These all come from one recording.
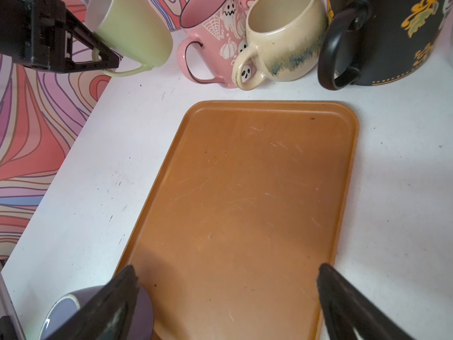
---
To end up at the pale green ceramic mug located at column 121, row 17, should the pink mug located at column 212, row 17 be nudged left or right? Left
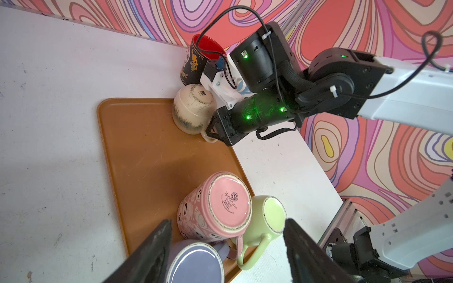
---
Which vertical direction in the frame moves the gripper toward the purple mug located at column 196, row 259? Down
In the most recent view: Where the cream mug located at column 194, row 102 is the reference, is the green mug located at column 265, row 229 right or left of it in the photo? Right
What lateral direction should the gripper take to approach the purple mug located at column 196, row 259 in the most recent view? Left
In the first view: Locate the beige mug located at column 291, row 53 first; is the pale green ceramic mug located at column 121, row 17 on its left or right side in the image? Left
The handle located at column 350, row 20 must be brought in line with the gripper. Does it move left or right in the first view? Left
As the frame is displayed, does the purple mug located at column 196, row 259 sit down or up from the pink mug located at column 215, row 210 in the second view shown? Down
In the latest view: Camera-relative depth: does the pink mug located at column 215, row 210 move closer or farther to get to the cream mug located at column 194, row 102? Farther
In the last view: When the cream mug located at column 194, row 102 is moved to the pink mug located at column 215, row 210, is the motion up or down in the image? Down
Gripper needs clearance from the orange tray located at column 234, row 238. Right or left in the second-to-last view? Left
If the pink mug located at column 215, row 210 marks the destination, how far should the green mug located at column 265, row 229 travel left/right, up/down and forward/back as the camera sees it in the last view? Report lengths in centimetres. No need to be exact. 8 cm to the left, 5 cm up and 5 cm back
